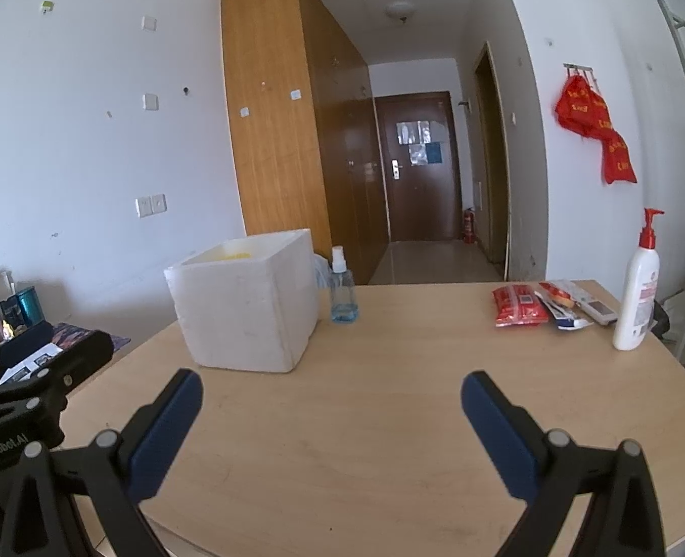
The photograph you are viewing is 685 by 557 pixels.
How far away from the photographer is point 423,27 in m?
2.307

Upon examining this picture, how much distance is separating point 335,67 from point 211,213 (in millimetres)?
1515

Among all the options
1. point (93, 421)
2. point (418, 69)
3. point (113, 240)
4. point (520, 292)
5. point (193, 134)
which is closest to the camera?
point (93, 421)

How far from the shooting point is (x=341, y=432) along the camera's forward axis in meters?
0.284

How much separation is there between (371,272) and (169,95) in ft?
7.383

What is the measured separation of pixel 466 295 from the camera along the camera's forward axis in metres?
0.558

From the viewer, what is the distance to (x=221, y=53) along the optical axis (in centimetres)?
153.7

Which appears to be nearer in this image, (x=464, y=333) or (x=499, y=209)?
(x=464, y=333)

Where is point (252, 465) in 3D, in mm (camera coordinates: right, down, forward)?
(-85, 178, 247)

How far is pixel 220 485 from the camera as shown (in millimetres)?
221

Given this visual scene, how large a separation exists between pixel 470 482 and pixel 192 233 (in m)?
1.597

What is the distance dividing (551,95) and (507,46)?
21.63 inches

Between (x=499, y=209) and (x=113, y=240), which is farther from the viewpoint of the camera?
(x=499, y=209)

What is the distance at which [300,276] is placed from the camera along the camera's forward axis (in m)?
0.437

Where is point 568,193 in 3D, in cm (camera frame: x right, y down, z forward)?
(119.2, -45.0, 126.0)

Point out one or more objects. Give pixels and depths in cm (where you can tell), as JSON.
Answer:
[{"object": "red soft packet", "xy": [517, 305], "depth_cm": 41.2}, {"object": "foam box", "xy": [244, 300], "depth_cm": 36.3}, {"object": "white pump bottle", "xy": [636, 293]}]

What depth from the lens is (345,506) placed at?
0.654 ft

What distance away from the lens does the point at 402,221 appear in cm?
407.0
